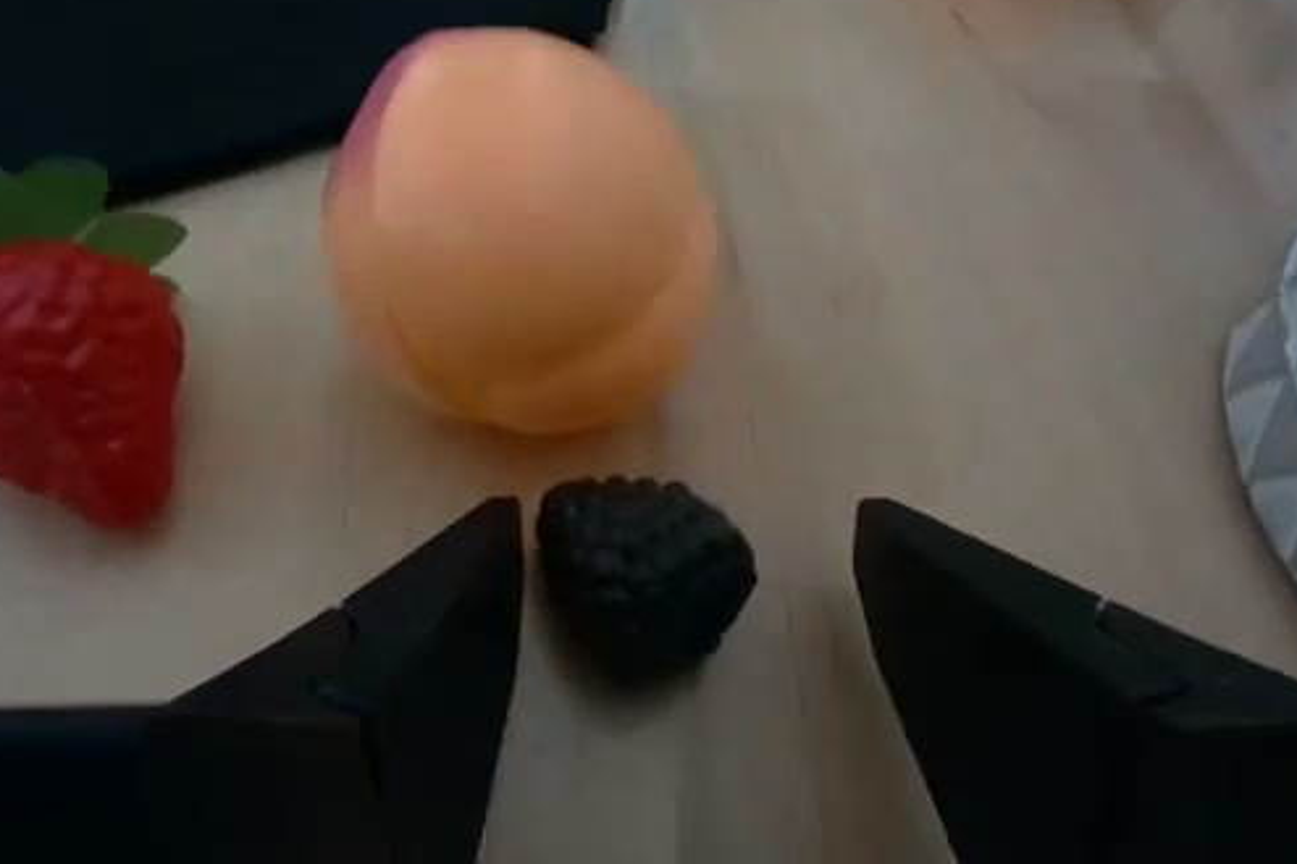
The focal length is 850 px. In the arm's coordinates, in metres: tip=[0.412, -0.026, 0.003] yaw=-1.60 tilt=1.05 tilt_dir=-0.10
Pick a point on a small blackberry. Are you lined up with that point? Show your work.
Small blackberry: at (644, 571)
Going straight down, the gripper lands at: (696, 547)
Gap right in the image ≈ -0.009 m
Gap up in the image ≈ -0.010 m
Image right, in the arm's axes = (cos(yaw), sin(yaw)) = (cos(-1.60), sin(-1.60)) = (-0.029, -1.000)
Image up, in the arm's axes = (-sin(yaw), cos(yaw)) = (1.000, -0.029)
Move = gap right * image right + gap up * image up = -0.009 * (-0.029, -1.000) + (-0.010) * (1.000, -0.029) = (-0.010, 0.009) m
Target = tip + move = (0.412, -0.026) + (-0.010, 0.009) = (0.402, -0.017) m
Distance to move = sqrt((-0.010)^2 + 0.009^2) = 0.013 m
Lined up (within 0.02 m)? 0.013 < 0.02, so yes
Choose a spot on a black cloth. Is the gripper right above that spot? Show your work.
Black cloth: at (169, 27)
Going straight down, the gripper lands at: (696, 547)
Gap right in the image ≈ -0.098 m
Gap up in the image ≈ 0.105 m
Image right, in the arm's axes = (cos(yaw), sin(yaw)) = (cos(-1.60), sin(-1.60)) = (-0.029, -1.000)
Image up, in the arm's axes = (-sin(yaw), cos(yaw)) = (1.000, -0.029)
Move = gap right * image right + gap up * image up = -0.098 * (-0.029, -1.000) + 0.105 * (1.000, -0.029) = (0.108, 0.095) m
Target = tip + move = (0.412, -0.026) + (0.108, 0.095) = (0.520, 0.069) m
Distance to move = sqrt(0.108^2 + 0.095^2) = 0.144 m
Lined up (within 0.02 m)? 0.144 >= 0.02, so no
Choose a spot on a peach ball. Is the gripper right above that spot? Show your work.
Peach ball: at (521, 224)
Going straight down, the gripper lands at: (696, 547)
Gap right in the image ≈ -0.025 m
Gap up in the image ≈ 0.017 m
Image right, in the arm's axes = (cos(yaw), sin(yaw)) = (cos(-1.60), sin(-1.60)) = (-0.029, -1.000)
Image up, in the arm's axes = (-sin(yaw), cos(yaw)) = (1.000, -0.029)
Move = gap right * image right + gap up * image up = -0.025 * (-0.029, -1.000) + 0.017 * (1.000, -0.029) = (0.018, 0.025) m
Target = tip + move = (0.412, -0.026) + (0.018, 0.025) = (0.430, -0.001) m
Distance to move = sqrt(0.018^2 + 0.025^2) = 0.031 m
Lined up (within 0.02 m)? 0.031 >= 0.02, so no
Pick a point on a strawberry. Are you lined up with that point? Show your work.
Strawberry: at (24, 374)
Going straight down, the gripper lands at: (696, 547)
Gap right in the image ≈ -0.078 m
Gap up in the image ≈ 0.007 m
Image right, in the arm's axes = (cos(yaw), sin(yaw)) = (cos(-1.60), sin(-1.60)) = (-0.029, -1.000)
Image up, in the arm's axes = (-sin(yaw), cos(yaw)) = (1.000, -0.029)
Move = gap right * image right + gap up * image up = -0.078 * (-0.029, -1.000) + 0.007 * (1.000, -0.029) = (0.009, 0.078) m
Target = tip + move = (0.412, -0.026) + (0.009, 0.078) = (0.421, 0.052) m
Distance to move = sqrt(0.009^2 + 0.078^2) = 0.079 m
Lined up (within 0.02 m)? 0.079 >= 0.02, so no
